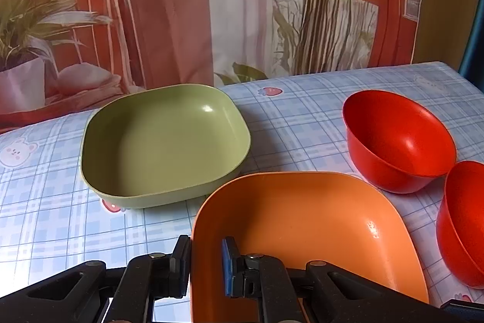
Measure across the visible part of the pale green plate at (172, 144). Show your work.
Physical size ≈ 14.0 cm
Edges: (80, 162), (247, 128)
Size in pixels = √((247 − 80)² + (162 − 128)²) = 170 px
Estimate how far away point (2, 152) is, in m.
0.292
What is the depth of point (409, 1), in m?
0.330
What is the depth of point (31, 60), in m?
0.346
